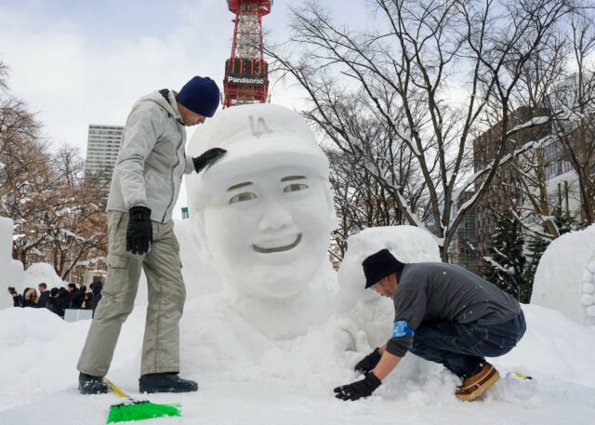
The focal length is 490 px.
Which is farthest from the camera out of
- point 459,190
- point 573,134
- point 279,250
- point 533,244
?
point 533,244

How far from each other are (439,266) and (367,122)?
10.1 meters

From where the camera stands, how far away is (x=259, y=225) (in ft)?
10.7

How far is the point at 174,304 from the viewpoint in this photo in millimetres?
2721

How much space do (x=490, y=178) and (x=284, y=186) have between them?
7.11m

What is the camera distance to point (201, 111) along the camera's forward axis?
2879 millimetres

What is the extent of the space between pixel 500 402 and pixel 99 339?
207 cm

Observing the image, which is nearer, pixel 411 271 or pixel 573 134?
pixel 411 271

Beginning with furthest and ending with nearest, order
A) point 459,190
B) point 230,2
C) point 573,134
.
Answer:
1. point 230,2
2. point 573,134
3. point 459,190

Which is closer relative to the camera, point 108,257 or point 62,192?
point 108,257

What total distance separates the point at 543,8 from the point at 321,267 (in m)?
7.38

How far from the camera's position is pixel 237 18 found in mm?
45969

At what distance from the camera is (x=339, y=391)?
7.97 feet

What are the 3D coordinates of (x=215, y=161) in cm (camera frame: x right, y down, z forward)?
(-55, -34, 325)

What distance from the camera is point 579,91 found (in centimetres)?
1166

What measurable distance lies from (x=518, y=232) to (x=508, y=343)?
19.6 metres

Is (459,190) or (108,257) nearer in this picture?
(108,257)

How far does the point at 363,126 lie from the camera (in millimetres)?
12258

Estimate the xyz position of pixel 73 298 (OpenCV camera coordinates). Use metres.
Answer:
(-4.41, 1.69, 9.58)

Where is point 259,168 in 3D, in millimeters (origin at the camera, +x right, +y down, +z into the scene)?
(-246, -285, 3170)

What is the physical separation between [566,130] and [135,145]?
13229 mm

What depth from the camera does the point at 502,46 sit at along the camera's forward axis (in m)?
9.21

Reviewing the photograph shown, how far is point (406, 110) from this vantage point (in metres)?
9.98
